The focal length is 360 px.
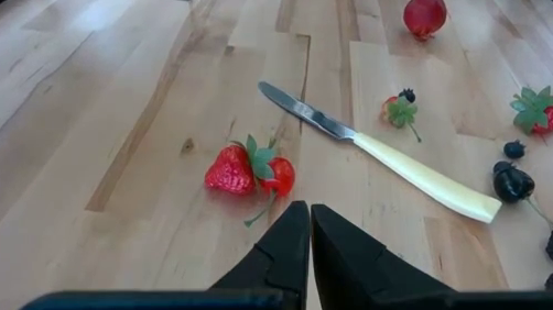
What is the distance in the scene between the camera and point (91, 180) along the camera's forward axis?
0.24m

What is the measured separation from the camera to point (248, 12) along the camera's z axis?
0.43 metres

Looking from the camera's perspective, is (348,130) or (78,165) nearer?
(78,165)

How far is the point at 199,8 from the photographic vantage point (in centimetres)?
43.4

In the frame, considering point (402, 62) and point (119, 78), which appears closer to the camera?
point (119, 78)

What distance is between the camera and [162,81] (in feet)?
1.06

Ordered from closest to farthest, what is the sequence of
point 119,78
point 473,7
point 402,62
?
point 119,78 → point 402,62 → point 473,7

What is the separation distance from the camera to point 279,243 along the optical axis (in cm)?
7.7

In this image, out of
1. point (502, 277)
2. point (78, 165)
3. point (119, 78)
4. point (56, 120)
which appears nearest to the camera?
point (502, 277)

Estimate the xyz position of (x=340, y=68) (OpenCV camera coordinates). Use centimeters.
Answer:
(6.5, -8.7, 36.0)

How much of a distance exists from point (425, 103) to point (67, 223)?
0.991ft

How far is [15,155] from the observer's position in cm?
25.0

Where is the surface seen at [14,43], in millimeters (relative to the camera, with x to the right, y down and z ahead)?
(-260, -111, 351)

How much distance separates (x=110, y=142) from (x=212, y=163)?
0.08 metres

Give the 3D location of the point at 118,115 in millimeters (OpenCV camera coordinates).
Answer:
(-127, -32, 287)

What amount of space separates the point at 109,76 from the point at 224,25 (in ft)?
0.48

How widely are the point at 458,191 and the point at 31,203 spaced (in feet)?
0.92

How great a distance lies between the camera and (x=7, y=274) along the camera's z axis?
0.19 m

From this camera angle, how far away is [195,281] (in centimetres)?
19.6

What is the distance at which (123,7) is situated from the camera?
422mm

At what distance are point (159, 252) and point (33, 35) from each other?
0.984 ft

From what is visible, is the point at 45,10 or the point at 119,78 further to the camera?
the point at 45,10

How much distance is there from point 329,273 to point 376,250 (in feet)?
0.05
